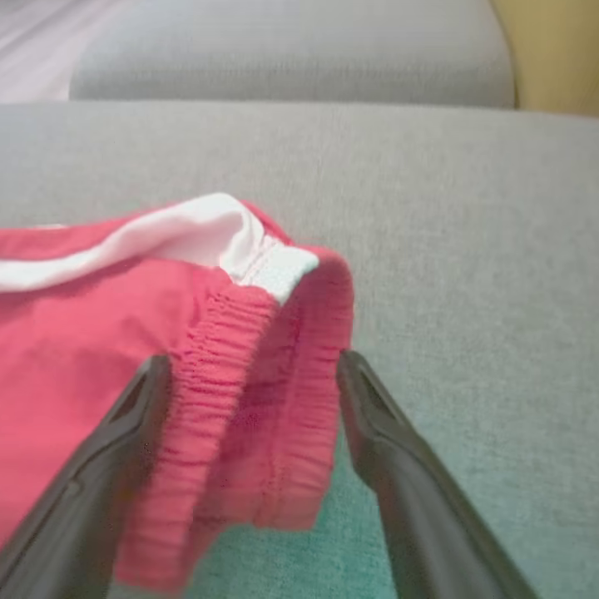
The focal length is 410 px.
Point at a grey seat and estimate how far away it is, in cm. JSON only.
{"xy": [318, 51], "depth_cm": 45.4}
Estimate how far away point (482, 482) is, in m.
0.137
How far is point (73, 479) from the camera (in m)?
0.073
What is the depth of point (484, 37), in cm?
46.0
